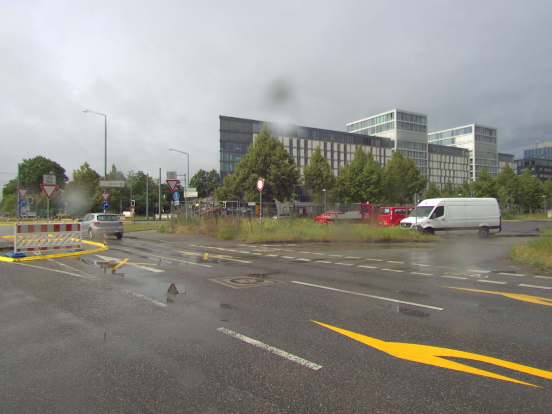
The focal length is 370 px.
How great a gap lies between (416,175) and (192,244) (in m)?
61.9

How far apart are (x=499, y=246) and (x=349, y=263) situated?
60.7 ft

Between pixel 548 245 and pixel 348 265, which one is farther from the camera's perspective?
pixel 548 245

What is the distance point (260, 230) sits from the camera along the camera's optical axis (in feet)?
65.5

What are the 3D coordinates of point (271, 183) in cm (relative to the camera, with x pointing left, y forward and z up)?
(71, 5180, 329)

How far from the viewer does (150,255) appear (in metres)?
12.6

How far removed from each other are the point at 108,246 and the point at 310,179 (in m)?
47.1

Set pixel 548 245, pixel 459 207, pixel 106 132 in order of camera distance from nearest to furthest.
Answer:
pixel 548 245
pixel 459 207
pixel 106 132

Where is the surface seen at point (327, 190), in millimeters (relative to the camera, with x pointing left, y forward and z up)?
(-8255, 60201, 2577)

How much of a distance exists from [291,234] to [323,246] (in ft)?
5.59

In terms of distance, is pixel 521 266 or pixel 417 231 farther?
pixel 417 231

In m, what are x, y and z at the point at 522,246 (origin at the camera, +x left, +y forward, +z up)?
(-8.25, 12.92, -1.30)

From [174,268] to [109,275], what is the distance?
26.2ft

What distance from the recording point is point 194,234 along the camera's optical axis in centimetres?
2116

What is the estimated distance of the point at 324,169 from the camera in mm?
60592

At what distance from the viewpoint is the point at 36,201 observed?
58.8 m

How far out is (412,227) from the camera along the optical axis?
23.3 meters

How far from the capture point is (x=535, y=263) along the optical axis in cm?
1038

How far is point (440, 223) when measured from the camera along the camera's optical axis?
76.8ft

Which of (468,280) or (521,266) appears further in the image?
(468,280)

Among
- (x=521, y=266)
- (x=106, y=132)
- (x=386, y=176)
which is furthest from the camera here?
(x=386, y=176)

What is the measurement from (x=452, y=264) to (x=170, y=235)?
1771 centimetres

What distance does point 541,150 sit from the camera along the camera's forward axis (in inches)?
421
